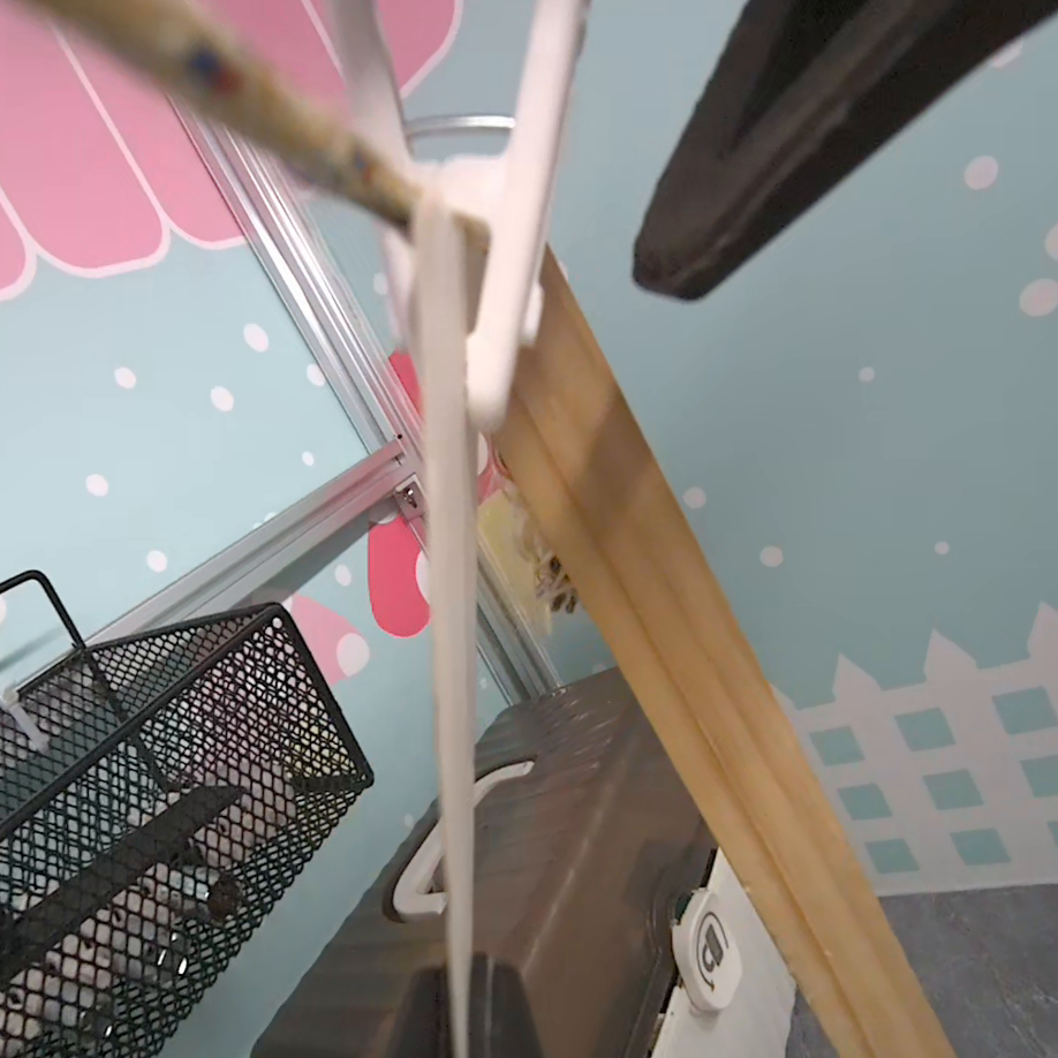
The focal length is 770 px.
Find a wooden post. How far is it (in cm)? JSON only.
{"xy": [575, 450], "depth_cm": 15.7}
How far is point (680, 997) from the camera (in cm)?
40.1
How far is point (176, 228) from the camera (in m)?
0.559
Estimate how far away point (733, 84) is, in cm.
8.4
